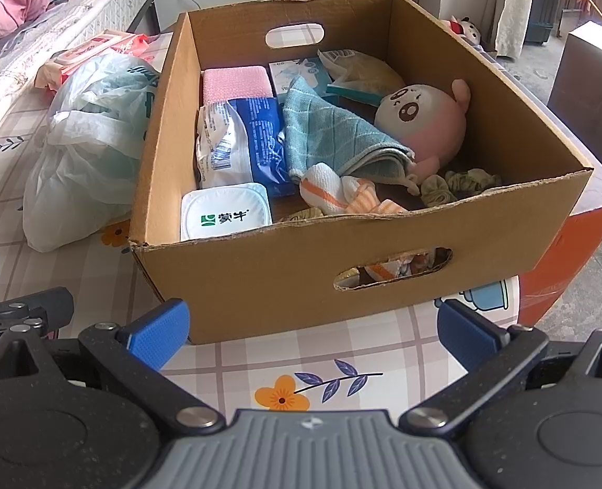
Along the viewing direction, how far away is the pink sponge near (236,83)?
44.5 centimetres, roughly.
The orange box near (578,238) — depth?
44.3 centimetres.
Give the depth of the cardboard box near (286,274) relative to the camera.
The cardboard box near (286,274) sits about 22.3 centimetres away.
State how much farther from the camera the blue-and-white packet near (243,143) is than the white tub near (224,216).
by 7.4 centimetres
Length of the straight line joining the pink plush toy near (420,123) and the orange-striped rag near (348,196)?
Approximately 9.5 centimetres.
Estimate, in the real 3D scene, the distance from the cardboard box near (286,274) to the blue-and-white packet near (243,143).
It's about 16.9 centimetres.
